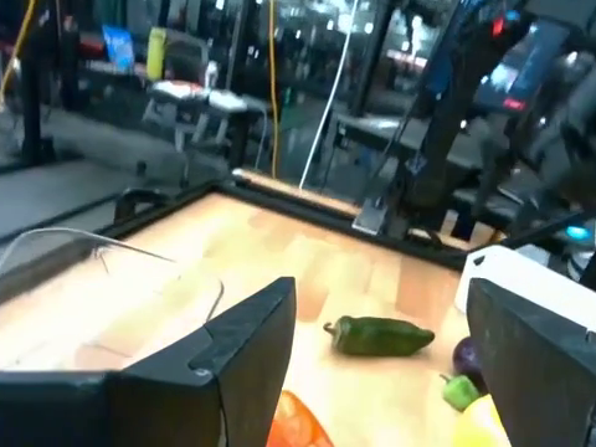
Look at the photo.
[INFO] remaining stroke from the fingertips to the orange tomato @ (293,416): 15.5 cm
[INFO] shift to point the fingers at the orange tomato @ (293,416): 5.2 cm left, 19.9 cm down
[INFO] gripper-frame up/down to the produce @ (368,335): 21.8 cm down
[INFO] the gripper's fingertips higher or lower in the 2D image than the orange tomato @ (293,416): higher
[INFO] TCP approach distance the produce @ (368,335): 29.4 cm
